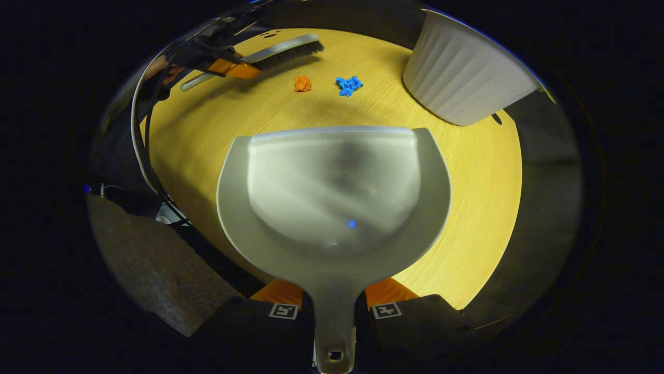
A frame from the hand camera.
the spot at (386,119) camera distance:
227mm
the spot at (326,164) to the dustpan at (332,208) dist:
49mm
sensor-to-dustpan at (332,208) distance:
161mm
